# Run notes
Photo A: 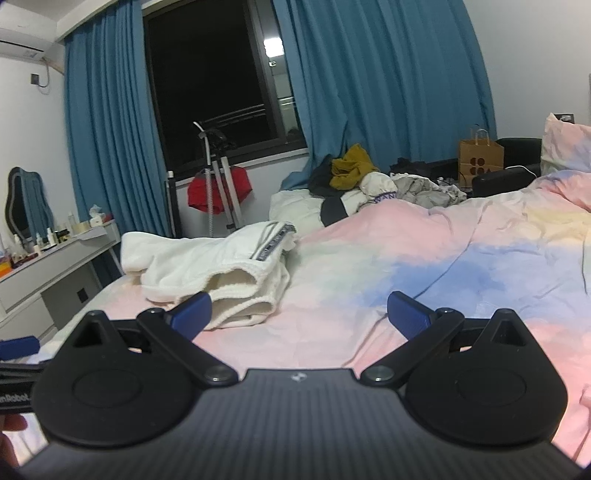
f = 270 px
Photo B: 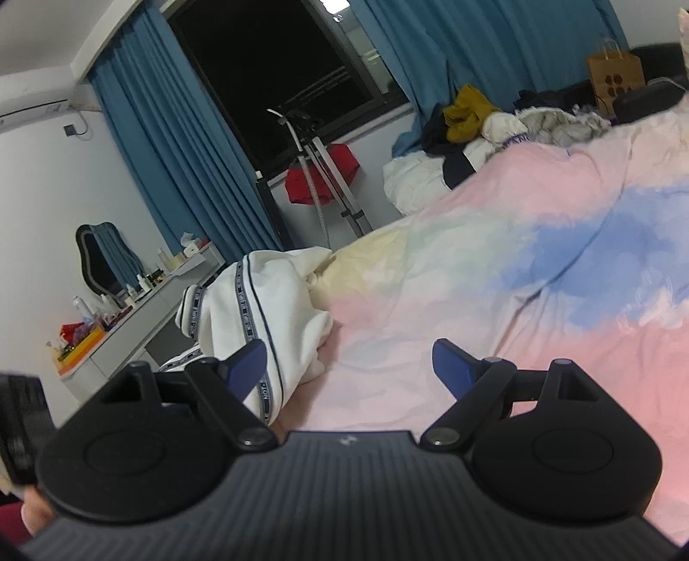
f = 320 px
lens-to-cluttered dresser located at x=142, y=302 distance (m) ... 1.38
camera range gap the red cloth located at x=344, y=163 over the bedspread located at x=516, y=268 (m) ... 1.28
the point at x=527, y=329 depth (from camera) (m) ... 0.28
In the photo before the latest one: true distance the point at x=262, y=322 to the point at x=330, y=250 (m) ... 0.22
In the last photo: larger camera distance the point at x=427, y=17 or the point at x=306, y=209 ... point at x=306, y=209
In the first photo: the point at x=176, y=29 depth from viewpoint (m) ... 1.57
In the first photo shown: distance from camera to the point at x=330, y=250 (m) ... 0.55
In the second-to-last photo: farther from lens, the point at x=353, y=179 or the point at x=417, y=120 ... point at x=417, y=120
